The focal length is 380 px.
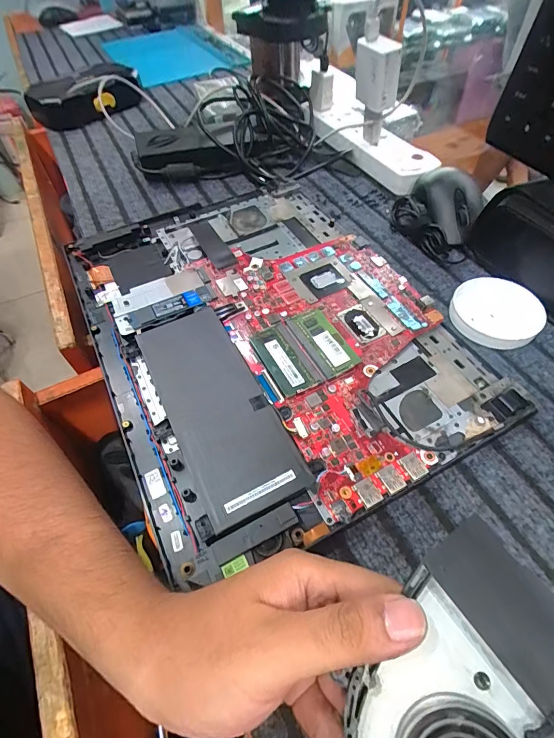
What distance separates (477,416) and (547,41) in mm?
314

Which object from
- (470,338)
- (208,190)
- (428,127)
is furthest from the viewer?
(428,127)

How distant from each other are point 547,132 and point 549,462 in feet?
0.93

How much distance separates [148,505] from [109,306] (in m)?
0.21

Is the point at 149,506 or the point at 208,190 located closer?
the point at 149,506

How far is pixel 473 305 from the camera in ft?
1.19

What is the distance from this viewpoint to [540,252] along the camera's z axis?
13.82 inches

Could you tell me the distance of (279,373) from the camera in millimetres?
306

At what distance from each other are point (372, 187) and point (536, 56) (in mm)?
206

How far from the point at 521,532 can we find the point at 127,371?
319 mm

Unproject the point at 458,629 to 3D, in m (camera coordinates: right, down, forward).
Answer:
(0.076, 0.109, 0.158)

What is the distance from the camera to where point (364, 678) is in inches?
6.18

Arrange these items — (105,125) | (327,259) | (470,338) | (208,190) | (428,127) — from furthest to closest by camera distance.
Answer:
(428,127) → (105,125) → (208,190) → (327,259) → (470,338)

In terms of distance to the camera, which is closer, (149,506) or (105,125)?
(149,506)

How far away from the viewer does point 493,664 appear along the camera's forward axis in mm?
151

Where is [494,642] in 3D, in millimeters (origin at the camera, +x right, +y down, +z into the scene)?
(90, 113, 156)

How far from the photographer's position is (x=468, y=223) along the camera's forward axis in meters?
0.41

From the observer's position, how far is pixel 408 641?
0.477 ft

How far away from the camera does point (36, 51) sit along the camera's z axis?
0.94 meters

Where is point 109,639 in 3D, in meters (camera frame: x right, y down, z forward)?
(-0.075, 0.121, 0.169)

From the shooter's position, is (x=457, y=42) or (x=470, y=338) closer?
(x=470, y=338)

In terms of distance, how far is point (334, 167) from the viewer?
519 millimetres

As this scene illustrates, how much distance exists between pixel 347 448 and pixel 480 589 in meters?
0.12
